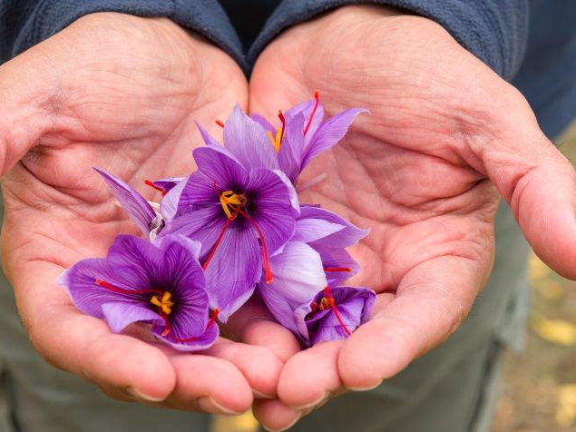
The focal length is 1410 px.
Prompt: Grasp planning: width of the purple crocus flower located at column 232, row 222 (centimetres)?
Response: 4.4 centimetres.

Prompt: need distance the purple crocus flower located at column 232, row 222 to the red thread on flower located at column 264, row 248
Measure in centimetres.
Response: 1.9 centimetres.

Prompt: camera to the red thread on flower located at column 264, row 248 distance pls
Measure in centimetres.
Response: 46.5 centimetres.

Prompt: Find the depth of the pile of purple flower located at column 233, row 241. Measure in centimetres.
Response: 47.6 centimetres.

